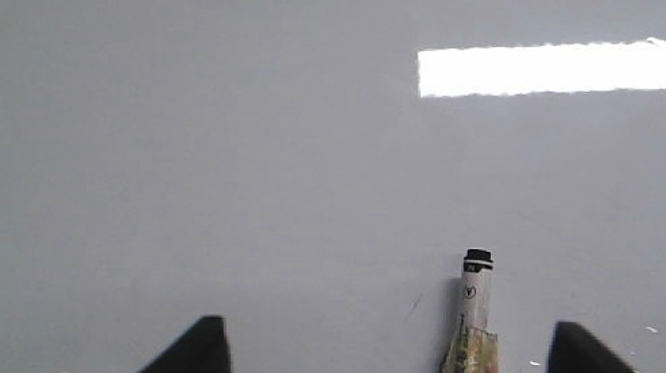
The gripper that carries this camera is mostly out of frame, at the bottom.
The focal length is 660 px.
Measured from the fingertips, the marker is 21.0 cm away.
